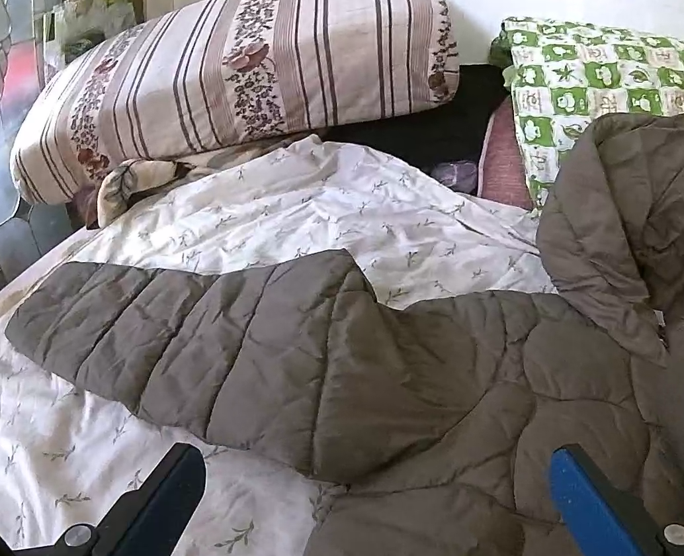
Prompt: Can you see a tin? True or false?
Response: False.

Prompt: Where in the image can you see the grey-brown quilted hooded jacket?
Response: (448,416)

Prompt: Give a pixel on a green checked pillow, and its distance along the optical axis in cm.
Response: (679,98), 32.1 cm

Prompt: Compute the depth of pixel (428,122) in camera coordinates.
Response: 56.2 cm.

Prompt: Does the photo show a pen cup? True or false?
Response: False.

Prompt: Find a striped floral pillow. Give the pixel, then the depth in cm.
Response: (249,72), 48.2 cm

